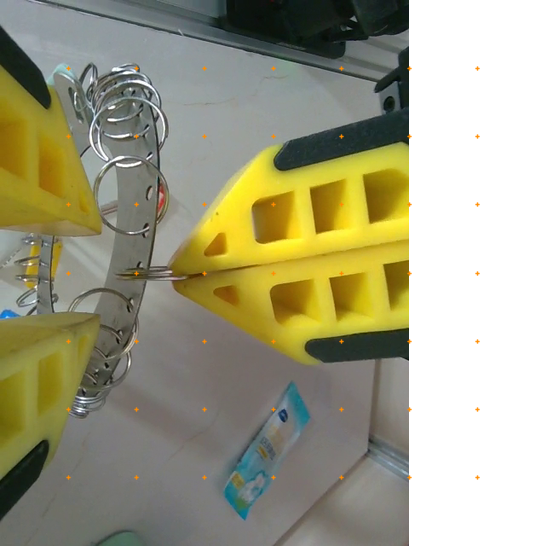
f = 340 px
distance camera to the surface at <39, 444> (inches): 2.4
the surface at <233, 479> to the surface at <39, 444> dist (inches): 16.9
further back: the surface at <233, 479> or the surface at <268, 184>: surface at <233, 479>
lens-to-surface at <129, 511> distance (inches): 13.7
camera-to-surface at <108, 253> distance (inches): 11.3
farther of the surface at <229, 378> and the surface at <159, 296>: surface at <229, 378>
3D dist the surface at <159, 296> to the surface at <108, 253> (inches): 2.6
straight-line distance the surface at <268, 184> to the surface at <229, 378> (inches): 14.4
